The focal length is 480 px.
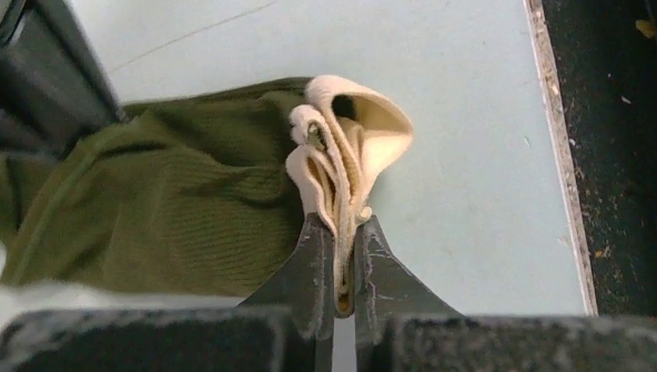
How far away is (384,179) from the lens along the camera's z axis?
0.16 meters

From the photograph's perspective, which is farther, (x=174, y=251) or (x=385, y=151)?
(x=174, y=251)

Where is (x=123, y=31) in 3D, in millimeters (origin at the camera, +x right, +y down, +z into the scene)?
(-106, -80, 250)

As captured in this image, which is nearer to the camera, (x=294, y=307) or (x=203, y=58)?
(x=294, y=307)

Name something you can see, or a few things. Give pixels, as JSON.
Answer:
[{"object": "cream band", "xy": [353, 139]}]

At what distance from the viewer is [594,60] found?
0.14 metres

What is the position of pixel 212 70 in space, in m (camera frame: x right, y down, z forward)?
(-0.051, -0.051, 0.211)

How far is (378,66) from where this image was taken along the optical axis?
0.548 feet

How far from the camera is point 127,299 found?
0.22 meters

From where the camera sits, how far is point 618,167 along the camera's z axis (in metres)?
0.14

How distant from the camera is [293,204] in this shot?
0.558 feet

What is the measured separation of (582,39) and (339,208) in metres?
0.10

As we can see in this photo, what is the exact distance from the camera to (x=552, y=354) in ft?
0.10

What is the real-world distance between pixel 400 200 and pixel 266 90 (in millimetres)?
69

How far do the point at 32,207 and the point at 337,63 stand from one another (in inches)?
5.99

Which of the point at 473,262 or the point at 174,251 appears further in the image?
the point at 174,251

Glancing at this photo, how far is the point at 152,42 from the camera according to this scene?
9.29 inches

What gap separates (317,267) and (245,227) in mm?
75
